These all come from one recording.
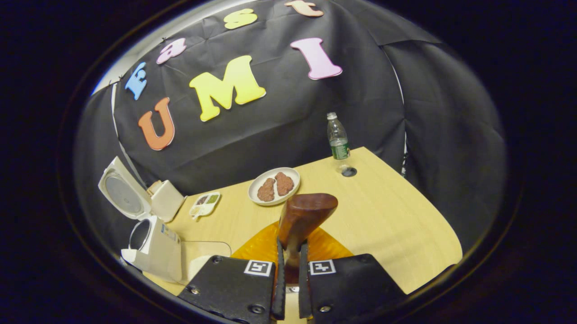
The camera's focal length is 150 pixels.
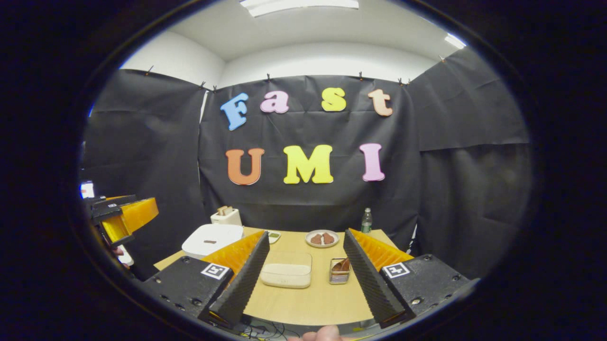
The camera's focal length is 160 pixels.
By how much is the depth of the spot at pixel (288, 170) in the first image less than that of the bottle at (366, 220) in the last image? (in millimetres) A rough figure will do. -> 214 mm.
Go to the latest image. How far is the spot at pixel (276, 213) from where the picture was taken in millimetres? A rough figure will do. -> 1084 mm.
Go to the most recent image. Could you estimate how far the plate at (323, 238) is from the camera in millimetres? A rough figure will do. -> 830 mm.
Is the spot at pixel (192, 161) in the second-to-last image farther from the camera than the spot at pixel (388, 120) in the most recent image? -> No.
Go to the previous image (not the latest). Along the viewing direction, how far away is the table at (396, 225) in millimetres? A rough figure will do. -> 225 mm.
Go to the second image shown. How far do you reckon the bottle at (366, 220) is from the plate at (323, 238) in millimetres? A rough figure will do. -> 283 mm.
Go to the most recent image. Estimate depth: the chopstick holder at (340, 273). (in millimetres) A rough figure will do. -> 434 mm.
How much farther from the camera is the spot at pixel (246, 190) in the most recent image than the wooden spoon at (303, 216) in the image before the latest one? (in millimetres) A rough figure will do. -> 1027 mm.
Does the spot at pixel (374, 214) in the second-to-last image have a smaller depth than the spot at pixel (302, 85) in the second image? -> Yes.
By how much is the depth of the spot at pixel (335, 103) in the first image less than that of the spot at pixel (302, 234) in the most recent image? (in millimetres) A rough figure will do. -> 311 mm.
